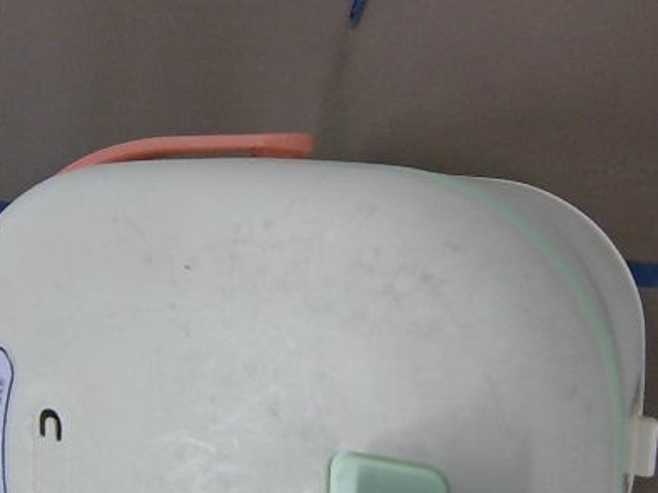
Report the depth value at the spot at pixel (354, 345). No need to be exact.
16 cm
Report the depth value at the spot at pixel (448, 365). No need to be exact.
16 cm
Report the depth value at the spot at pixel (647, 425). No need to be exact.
24 cm
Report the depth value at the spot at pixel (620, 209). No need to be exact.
31 cm
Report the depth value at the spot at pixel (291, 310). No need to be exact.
17 cm
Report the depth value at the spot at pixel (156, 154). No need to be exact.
23 cm
